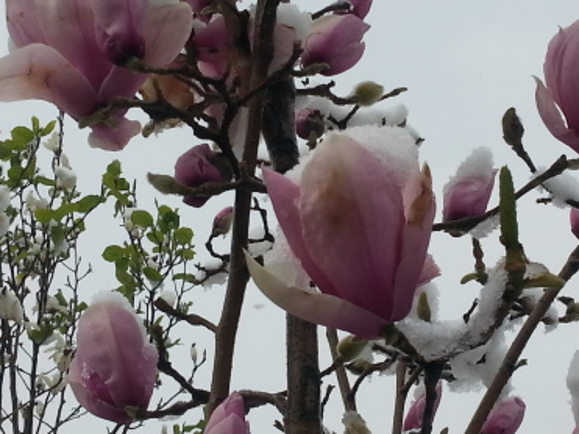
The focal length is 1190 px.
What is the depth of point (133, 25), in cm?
56.3
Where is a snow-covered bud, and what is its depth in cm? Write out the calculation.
Position in the image: (353, 230)
Edges: (336, 327), (373, 127)
Span in the image = sqrt((373 - 336)^2 + (327 - 127)^2) = 203 px
Actual span ≈ 7.7 cm
Depth = focal length * actual span / span in the image = 1190 * 7.7 / 203 = 45.1 cm
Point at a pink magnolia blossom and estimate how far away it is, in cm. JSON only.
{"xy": [88, 41], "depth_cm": 56.4}
